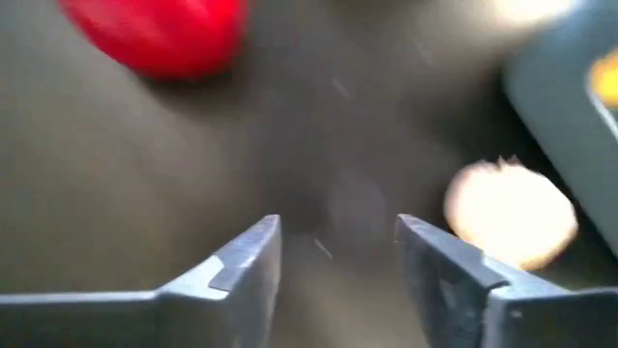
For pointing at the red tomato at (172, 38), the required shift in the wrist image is up.
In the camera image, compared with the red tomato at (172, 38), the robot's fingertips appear lower.
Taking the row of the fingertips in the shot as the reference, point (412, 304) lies below it.
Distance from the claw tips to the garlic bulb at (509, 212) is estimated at 77 mm.
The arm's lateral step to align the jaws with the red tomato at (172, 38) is 63 mm to the left.
